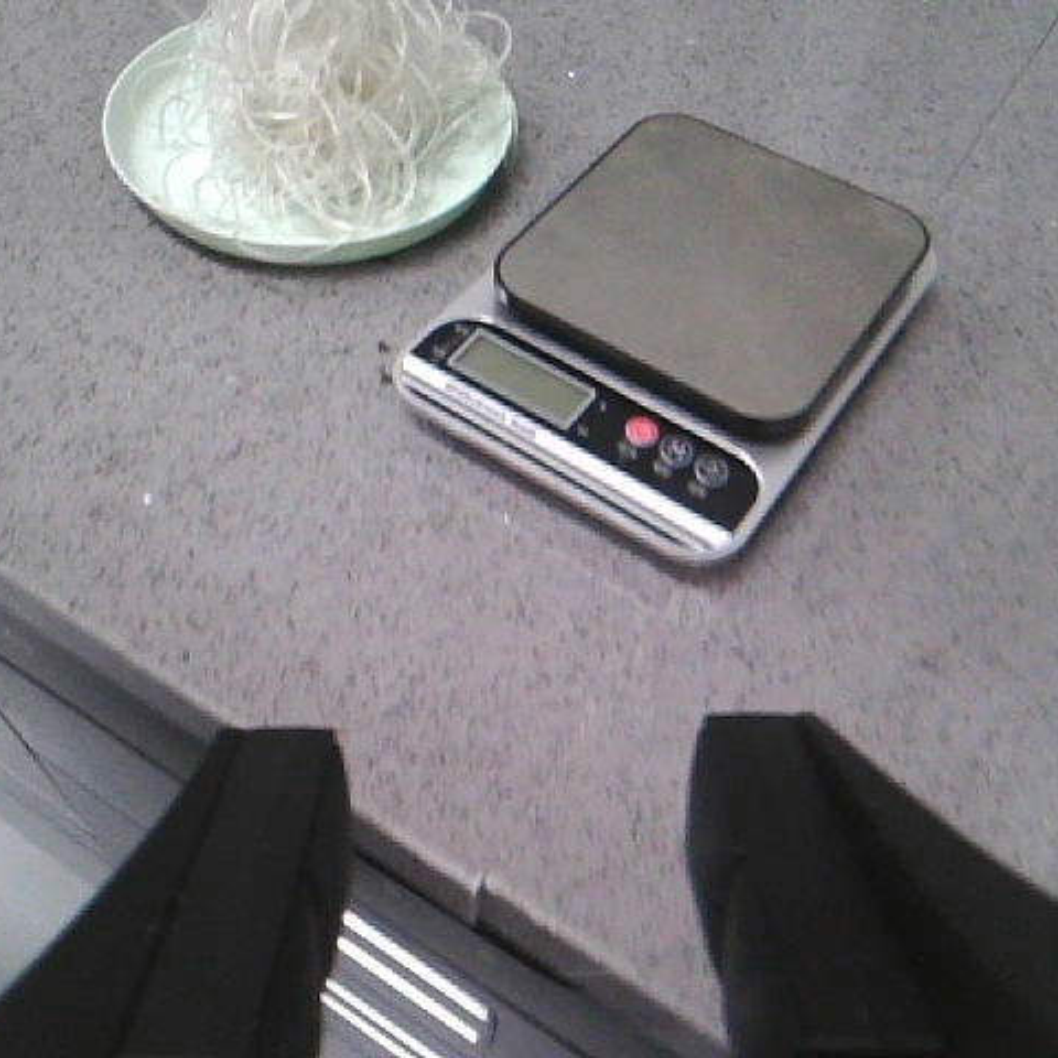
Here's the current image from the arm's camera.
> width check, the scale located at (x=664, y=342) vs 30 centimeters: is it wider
no
